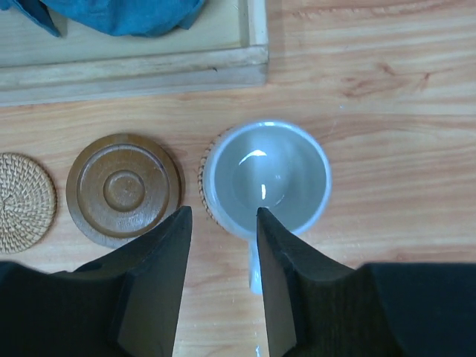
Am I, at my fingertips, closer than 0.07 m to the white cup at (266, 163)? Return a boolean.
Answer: false
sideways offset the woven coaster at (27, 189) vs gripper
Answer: left 0.196 m
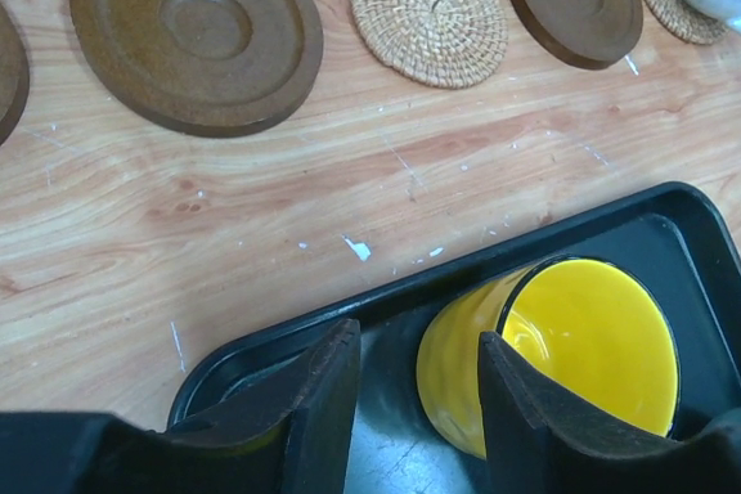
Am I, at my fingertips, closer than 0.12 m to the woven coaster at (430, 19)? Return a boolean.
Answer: false
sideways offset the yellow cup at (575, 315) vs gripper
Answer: right 0.073 m
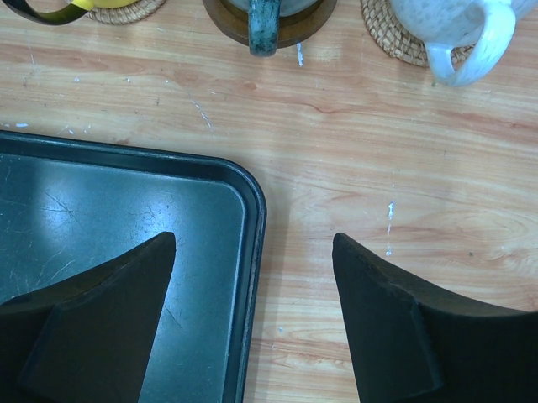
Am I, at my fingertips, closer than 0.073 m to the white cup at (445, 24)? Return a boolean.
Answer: false
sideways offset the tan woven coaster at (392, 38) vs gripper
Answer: right 0.102 m
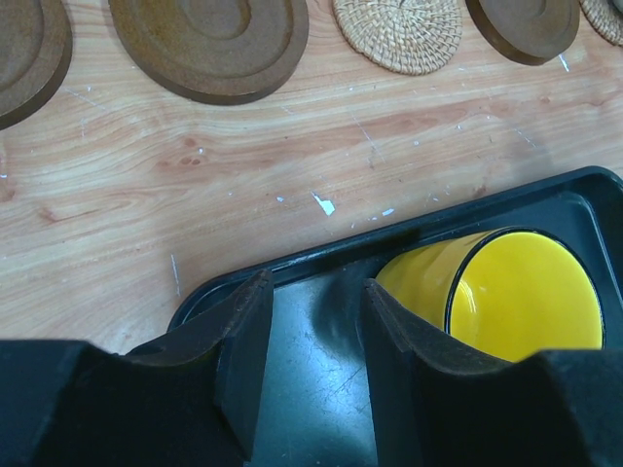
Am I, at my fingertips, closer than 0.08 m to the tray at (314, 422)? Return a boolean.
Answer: false
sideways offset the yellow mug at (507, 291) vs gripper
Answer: right 0.109 m
